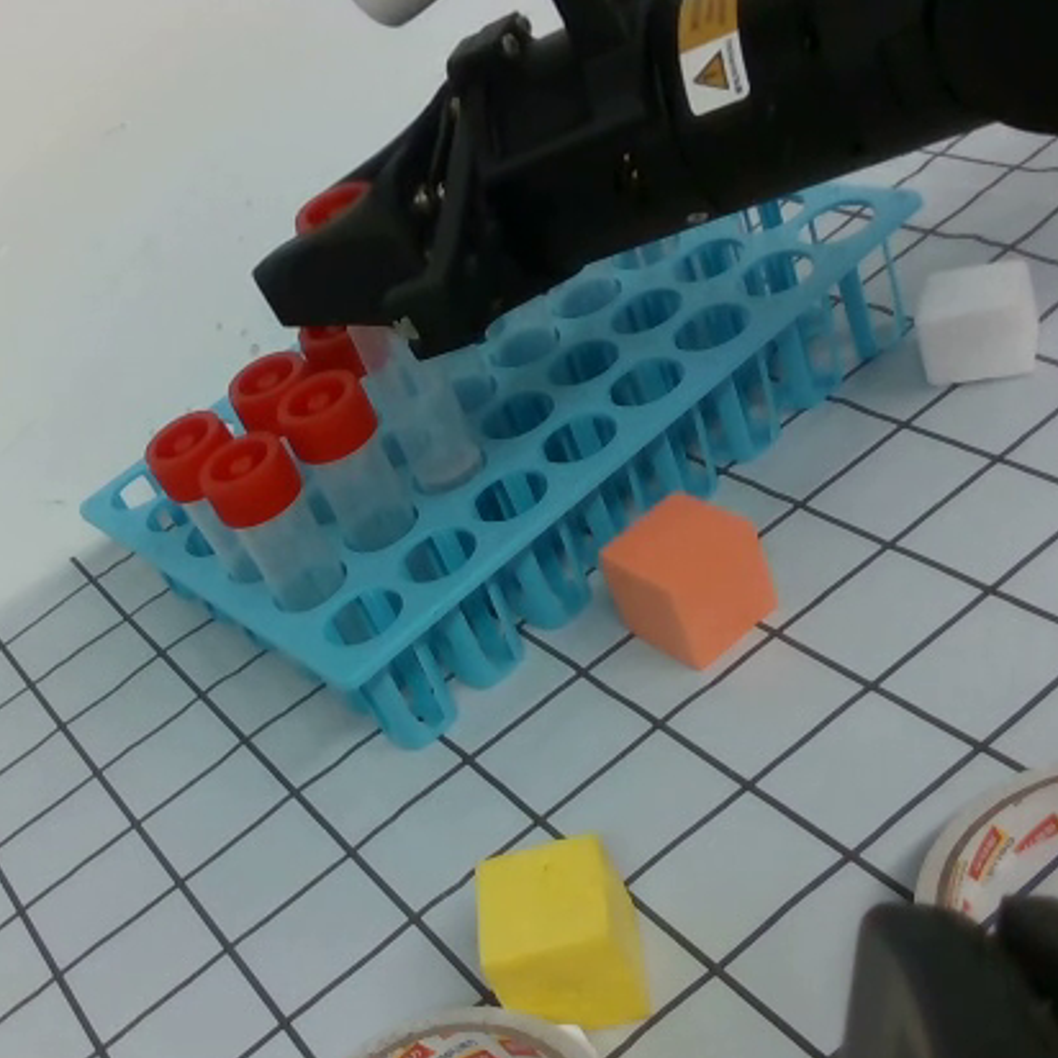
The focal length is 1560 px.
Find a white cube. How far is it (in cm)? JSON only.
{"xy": [974, 322], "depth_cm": 53.5}
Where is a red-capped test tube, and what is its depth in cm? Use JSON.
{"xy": [437, 422], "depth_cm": 52.2}
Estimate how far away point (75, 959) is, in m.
0.509
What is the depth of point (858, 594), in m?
0.488
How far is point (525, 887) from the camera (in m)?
0.404
